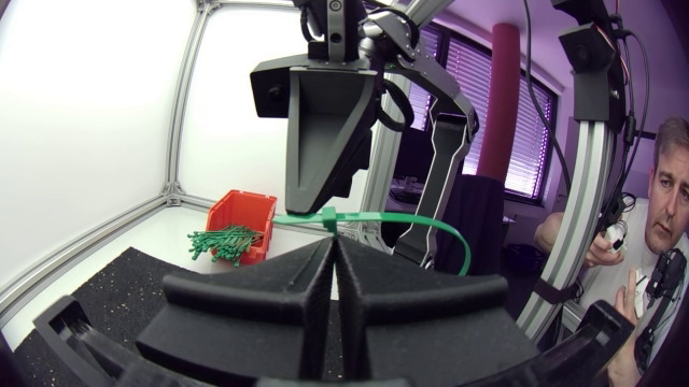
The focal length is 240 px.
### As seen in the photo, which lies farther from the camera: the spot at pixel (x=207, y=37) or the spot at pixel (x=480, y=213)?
Farther: the spot at pixel (x=480, y=213)

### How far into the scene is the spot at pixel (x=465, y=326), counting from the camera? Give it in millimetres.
Looks like 31 mm.

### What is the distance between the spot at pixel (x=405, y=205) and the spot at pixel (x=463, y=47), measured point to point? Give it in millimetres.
That's roughly 2293 mm.

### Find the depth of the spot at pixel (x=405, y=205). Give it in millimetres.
About 1478 mm.

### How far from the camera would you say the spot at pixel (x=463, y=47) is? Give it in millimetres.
2401 mm, roughly.

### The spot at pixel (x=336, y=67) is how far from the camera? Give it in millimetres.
Around 129 mm.

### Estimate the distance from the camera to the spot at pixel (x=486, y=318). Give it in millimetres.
Looks like 32 mm.

